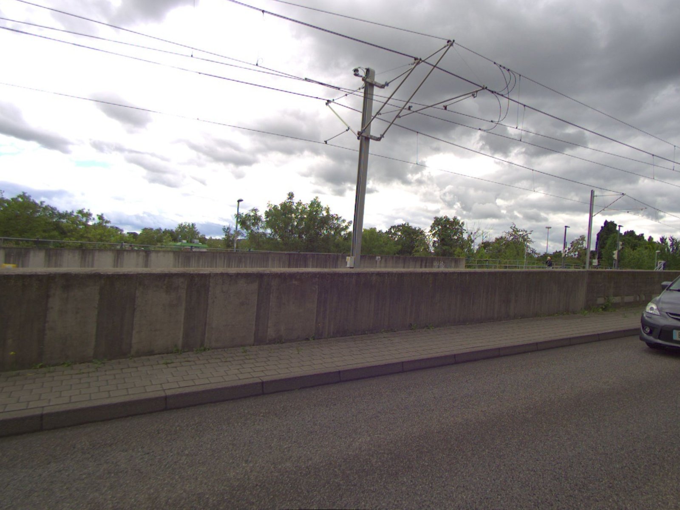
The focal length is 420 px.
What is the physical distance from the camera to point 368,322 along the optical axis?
7.11m

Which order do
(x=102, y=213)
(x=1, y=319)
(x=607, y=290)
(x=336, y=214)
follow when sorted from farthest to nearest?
(x=102, y=213), (x=336, y=214), (x=607, y=290), (x=1, y=319)

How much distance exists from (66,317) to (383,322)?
15.4ft

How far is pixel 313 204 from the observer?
96.5 feet

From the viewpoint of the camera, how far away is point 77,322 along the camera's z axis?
4.74 metres

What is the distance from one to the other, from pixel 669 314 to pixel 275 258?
13.8 metres

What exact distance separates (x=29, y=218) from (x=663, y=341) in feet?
143

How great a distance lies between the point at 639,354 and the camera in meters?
6.85

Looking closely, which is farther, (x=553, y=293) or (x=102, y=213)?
(x=102, y=213)

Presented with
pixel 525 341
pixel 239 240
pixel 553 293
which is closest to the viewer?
pixel 525 341

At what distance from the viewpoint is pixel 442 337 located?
22.5 feet

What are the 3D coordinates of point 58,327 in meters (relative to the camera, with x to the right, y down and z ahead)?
(-3.18, 0.78, 4.64)

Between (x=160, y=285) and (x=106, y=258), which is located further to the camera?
(x=106, y=258)

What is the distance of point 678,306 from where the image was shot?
755 centimetres

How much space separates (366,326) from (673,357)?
487cm

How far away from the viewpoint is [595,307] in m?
10.9

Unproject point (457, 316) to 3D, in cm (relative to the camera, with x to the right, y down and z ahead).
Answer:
(234, 117, 837)

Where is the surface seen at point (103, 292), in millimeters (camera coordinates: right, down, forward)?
(-2786, 427, 4855)

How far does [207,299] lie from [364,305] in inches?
103

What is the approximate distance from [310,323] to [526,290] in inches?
222

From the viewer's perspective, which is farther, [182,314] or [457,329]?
[457,329]

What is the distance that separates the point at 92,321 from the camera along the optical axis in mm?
4799

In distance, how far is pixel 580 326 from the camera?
8.48 metres
